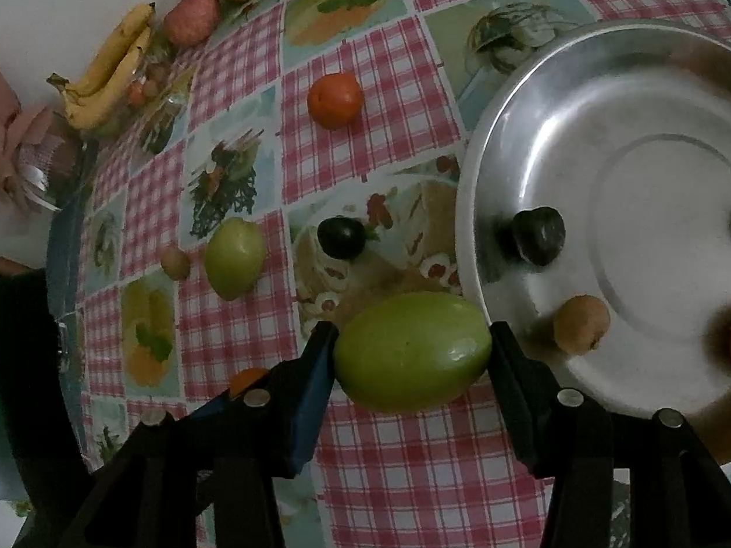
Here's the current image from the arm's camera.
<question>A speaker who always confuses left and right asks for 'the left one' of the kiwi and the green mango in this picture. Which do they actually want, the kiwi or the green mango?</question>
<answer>the kiwi</answer>
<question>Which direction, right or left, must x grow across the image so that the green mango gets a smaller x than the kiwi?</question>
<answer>right</answer>
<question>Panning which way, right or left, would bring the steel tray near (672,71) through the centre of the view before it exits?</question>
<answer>right</answer>
